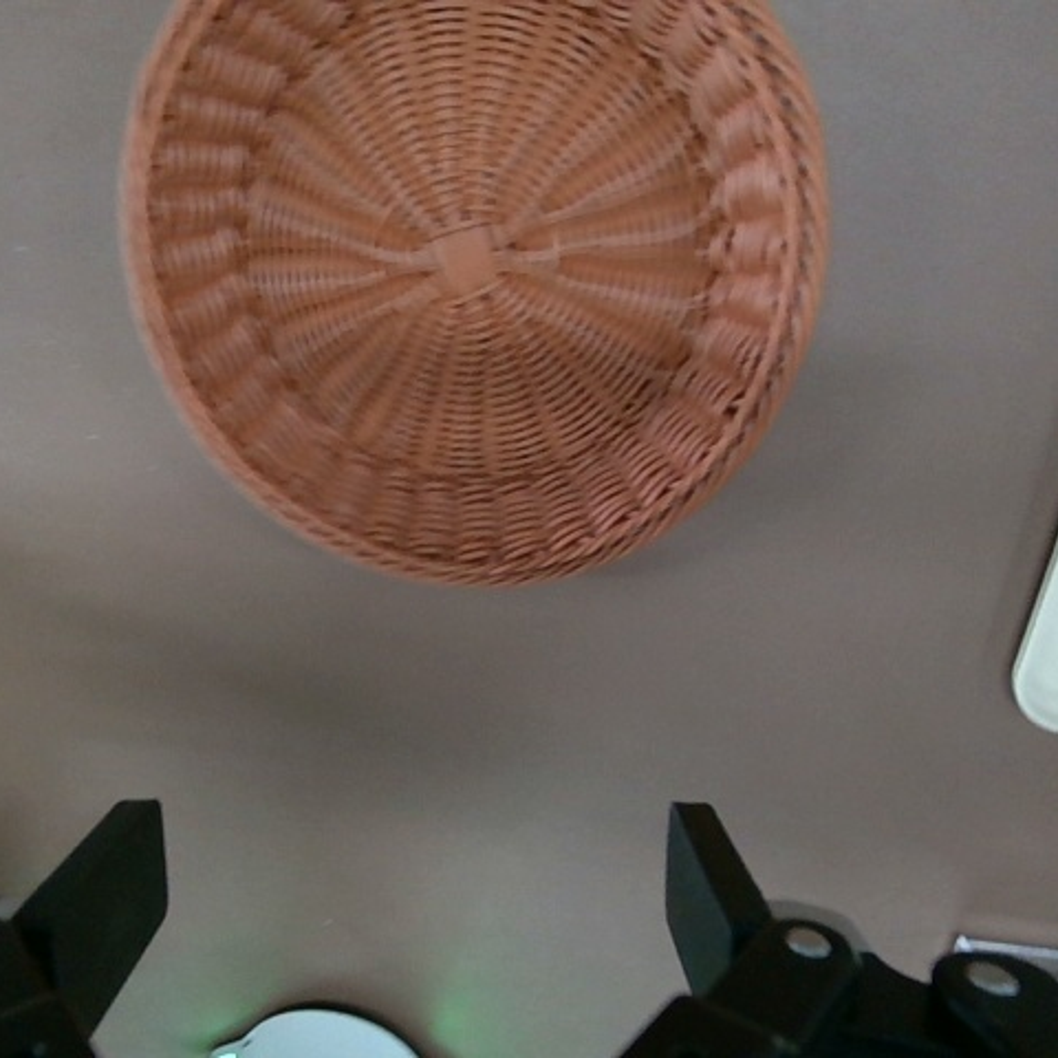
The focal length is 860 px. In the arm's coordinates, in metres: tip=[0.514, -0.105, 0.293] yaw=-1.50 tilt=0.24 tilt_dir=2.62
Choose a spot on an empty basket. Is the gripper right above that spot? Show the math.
Empty basket: pixel (470, 274)
Going straight down, the gripper lands at: (534, 444)
Error right in the image ≈ -0.030 m
Error up in the image ≈ 0.080 m
Image right, in the arm's axes = (cos(yaw), sin(yaw)) = (cos(-1.50), sin(-1.50)) = (0.071, -0.997)
Image up, in the arm's axes = (-sin(yaw), cos(yaw)) = (0.997, 0.071)
Move = error right × image right + error up × image up = -0.030 × (0.071, -0.997) + 0.080 × (0.997, 0.071) = (0.078, 0.036) m
New position = tip + move = (0.514, -0.105) + (0.078, 0.036) = (0.592, -0.069) m
Distance to move = √(0.078² + 0.036²) = 0.086 m
Lined up (within 0.02 m)? 0.086 ≥ 0.02, so no
